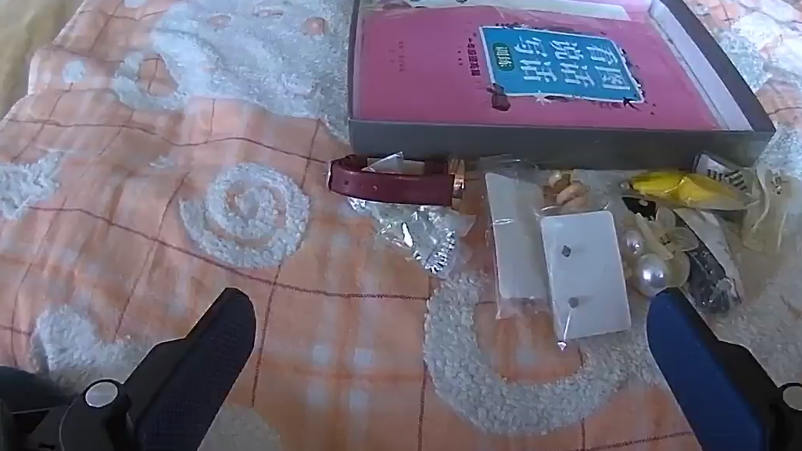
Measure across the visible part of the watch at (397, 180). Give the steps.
Real size ~ 6.4 cm
Endpoints: (327, 177), (455, 183)
Size in the image = sqrt((455 - 327)**2 + (183 - 177)**2) = 128 px
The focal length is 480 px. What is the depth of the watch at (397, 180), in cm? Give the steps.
Depth = focal length * real size / size in the image = 480 * 6.4 / 128 = 24.0 cm
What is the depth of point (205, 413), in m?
0.077
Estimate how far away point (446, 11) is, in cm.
40.1
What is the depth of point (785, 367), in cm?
21.0
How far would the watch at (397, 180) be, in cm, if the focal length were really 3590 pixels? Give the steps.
Depth = focal length * real size / size in the image = 3590 * 6.4 / 128 = 179.5 cm
